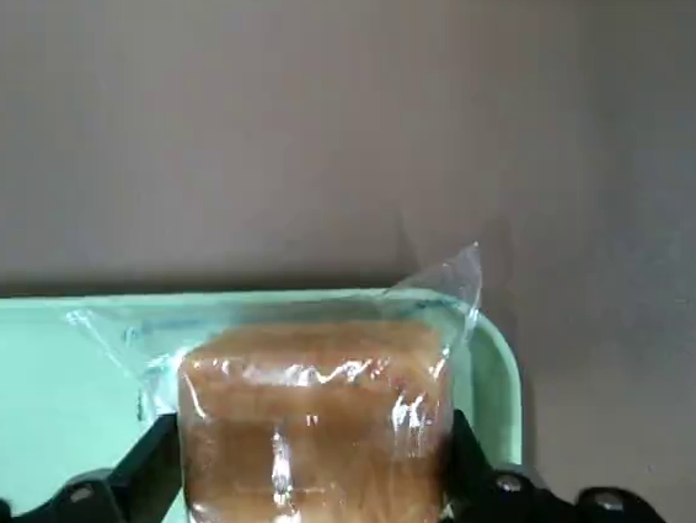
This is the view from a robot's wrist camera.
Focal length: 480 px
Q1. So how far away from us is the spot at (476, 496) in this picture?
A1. Around 9.9 cm

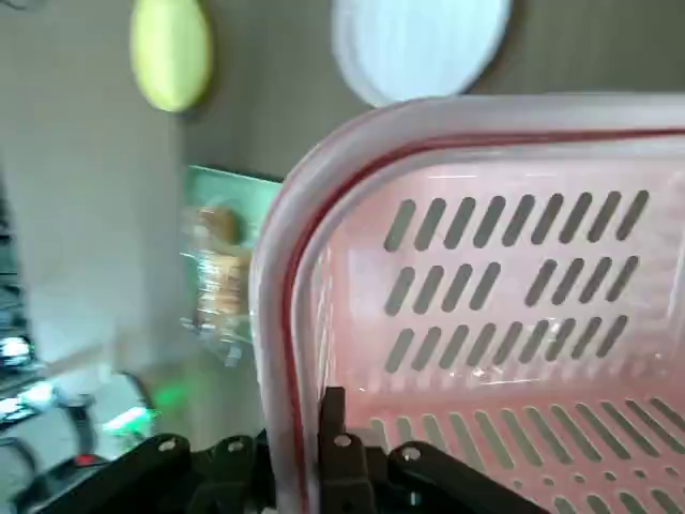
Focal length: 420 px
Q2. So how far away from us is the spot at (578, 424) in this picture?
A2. Around 23.4 cm

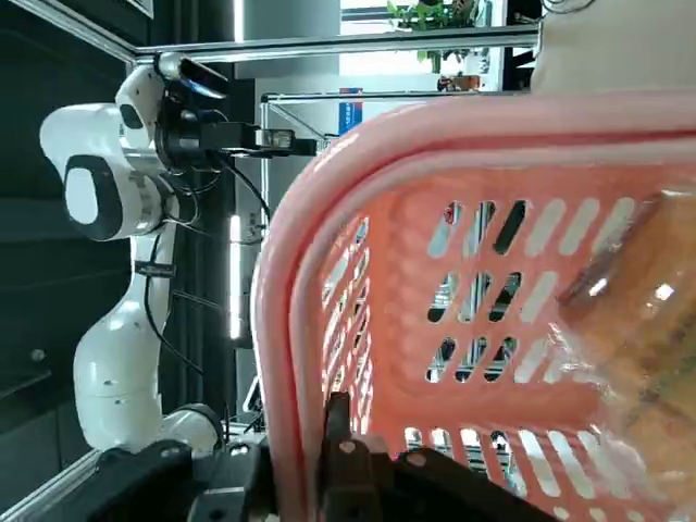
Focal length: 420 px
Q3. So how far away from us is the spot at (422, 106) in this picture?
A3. Around 9.2 cm

